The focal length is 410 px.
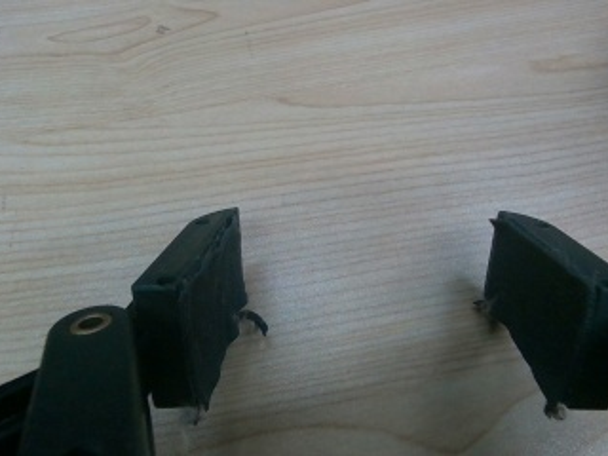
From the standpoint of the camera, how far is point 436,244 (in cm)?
11.1

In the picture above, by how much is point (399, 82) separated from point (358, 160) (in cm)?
3.7

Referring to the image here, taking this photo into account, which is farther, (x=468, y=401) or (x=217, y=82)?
(x=217, y=82)

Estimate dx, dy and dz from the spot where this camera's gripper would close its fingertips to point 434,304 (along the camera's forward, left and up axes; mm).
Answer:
(-10, -17, -12)

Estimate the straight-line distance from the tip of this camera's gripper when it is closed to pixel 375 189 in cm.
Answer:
2.1

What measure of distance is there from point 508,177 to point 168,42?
127mm

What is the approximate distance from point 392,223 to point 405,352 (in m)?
0.035

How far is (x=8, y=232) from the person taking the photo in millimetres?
118

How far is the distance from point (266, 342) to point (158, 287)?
0.145 ft

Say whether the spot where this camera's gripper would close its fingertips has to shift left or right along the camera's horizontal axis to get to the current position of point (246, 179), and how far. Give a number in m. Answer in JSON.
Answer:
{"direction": "left", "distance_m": 0.033}

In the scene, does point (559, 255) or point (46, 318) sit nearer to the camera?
point (559, 255)

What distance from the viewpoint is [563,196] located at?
0.380 ft

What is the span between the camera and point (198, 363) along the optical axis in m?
0.068

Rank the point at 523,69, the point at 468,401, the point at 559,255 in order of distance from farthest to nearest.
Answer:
1. the point at 523,69
2. the point at 468,401
3. the point at 559,255

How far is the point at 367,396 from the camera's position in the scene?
0.307ft

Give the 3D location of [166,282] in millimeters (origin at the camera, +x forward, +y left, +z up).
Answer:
(66, 21, -8)

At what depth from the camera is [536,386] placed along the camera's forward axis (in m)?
0.093

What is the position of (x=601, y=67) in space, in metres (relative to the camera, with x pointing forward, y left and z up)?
(0.140, -0.106, 0.057)

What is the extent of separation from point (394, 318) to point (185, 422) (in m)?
0.054

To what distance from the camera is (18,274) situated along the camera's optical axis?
112mm

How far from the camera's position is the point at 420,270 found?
10.7cm

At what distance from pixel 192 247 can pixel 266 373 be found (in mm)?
39

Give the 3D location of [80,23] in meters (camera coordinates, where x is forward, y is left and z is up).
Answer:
(0.160, 0.084, 0.077)

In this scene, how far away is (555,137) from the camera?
12.6cm

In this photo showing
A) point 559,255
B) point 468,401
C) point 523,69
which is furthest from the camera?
point 523,69

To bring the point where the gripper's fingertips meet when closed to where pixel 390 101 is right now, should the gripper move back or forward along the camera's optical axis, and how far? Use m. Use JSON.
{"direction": "forward", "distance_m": 0.023}

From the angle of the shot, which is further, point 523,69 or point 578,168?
point 523,69
